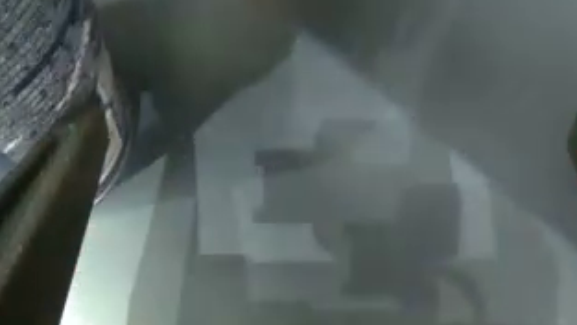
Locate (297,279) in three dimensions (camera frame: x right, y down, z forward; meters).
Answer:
(0.004, 0.044, 0.228)

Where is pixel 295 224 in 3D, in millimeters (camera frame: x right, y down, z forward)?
(3, 24, 233)

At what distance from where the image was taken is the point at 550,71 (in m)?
0.27

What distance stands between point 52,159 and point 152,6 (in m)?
0.16

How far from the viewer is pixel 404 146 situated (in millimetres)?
250

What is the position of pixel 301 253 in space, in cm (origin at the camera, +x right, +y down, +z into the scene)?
(0.5, 3.5, 23.0)

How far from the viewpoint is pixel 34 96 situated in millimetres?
133

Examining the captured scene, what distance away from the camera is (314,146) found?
9.55 inches

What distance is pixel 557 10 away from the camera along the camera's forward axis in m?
0.27

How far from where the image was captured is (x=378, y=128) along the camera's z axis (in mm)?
250

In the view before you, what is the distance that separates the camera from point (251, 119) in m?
0.24

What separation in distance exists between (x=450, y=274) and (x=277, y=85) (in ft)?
0.34

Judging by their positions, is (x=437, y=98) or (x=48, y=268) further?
(x=437, y=98)

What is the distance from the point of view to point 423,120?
0.26 m

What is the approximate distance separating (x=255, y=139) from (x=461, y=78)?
0.10 meters

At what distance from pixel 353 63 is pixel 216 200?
0.08 metres

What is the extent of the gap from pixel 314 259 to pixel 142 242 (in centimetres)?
6.4

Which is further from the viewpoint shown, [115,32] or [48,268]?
[115,32]

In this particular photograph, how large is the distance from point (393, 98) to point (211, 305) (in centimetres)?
11.3

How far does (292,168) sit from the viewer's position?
23.9 centimetres
